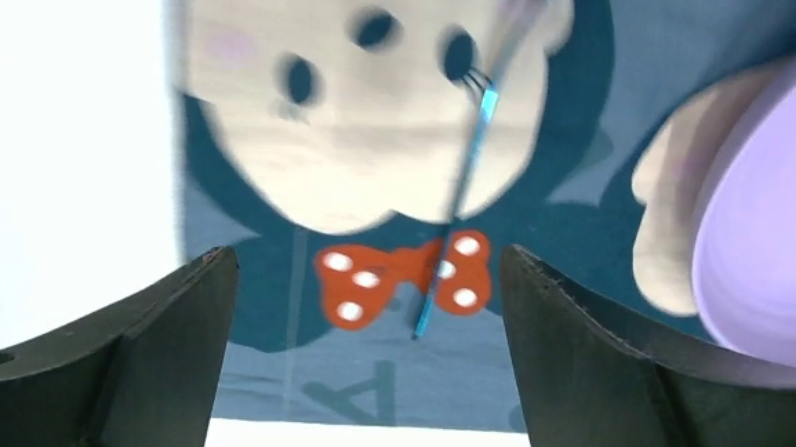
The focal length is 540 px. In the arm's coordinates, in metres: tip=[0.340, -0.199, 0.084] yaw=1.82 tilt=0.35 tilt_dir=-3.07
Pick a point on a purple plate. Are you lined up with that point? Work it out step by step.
Purple plate: at (745, 210)
Going straight down, the gripper lands at: (355, 155)
Gap right in the picture ≈ 0.158 m
Gap up in the picture ≈ -0.027 m
Picture right, in the arm's axes = (cos(yaw), sin(yaw)) = (cos(1.82), sin(1.82)) = (-0.247, 0.969)
Picture up, in the arm's axes = (-sin(yaw), cos(yaw)) = (-0.969, -0.247)
Move = gap right × picture right + gap up × picture up = 0.158 × (-0.247, 0.969) + (-0.027) × (-0.969, -0.247) = (-0.013, 0.160) m
New position = tip + move = (0.340, -0.199) + (-0.013, 0.160) = (0.327, -0.039) m
Distance to move = √((-0.013)² + 0.160²) = 0.161 m
Lined up (within 0.02 m)? 0.161 ≥ 0.02, so no
